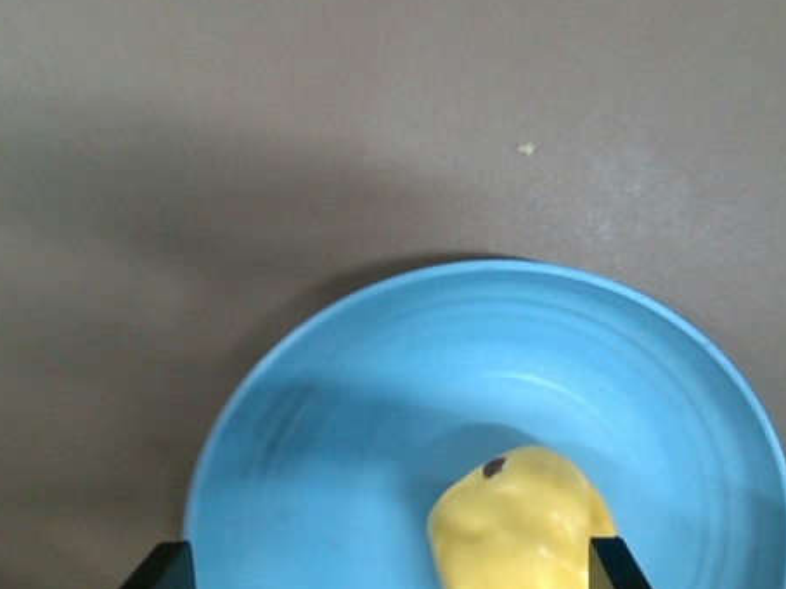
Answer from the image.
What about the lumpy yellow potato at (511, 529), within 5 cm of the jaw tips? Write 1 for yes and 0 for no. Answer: 1
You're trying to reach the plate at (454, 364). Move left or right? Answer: right
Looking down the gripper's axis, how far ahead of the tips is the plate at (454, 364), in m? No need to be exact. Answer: ~0.06 m
